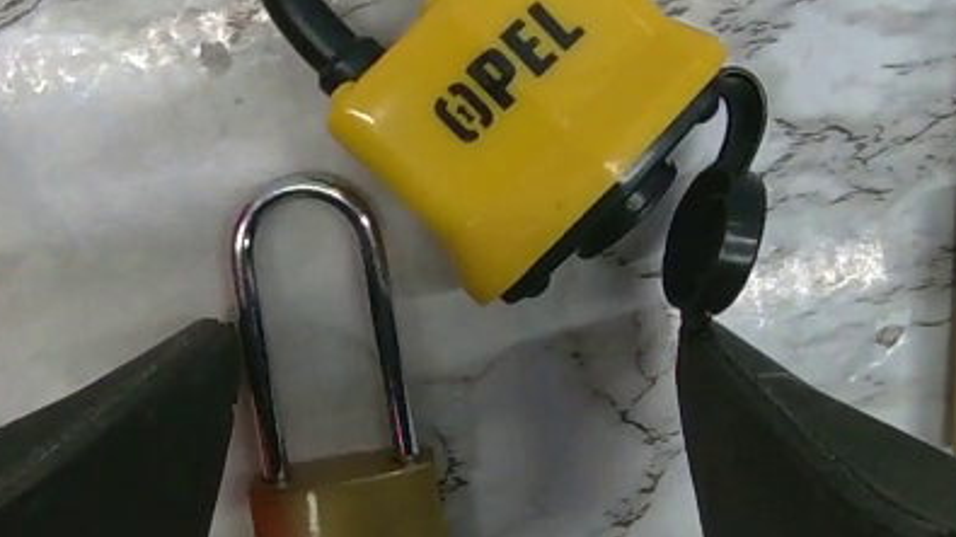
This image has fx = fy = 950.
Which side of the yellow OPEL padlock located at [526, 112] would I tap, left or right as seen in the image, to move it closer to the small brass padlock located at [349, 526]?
right
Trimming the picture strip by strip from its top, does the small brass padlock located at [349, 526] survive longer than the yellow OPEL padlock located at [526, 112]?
yes
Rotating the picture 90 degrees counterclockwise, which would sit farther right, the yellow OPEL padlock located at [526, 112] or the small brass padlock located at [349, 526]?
the small brass padlock
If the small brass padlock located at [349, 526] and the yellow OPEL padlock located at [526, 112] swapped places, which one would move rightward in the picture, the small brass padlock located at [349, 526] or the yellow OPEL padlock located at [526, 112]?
the small brass padlock
